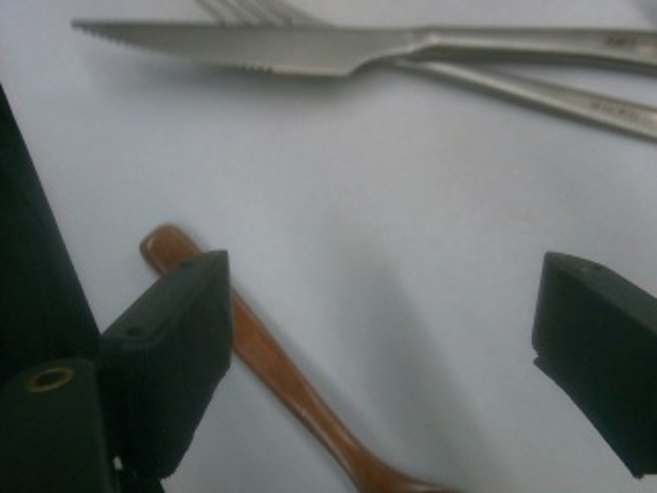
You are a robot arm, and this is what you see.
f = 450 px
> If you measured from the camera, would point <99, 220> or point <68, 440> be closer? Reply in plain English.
Point <68, 440> is closer to the camera.
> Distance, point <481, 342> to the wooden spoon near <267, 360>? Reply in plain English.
It comes to 2.9in.
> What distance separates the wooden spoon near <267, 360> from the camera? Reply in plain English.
About 5.9in from the camera.
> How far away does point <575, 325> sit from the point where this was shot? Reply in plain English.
Estimated at 3.3in.
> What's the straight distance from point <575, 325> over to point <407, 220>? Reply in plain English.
~3.3in
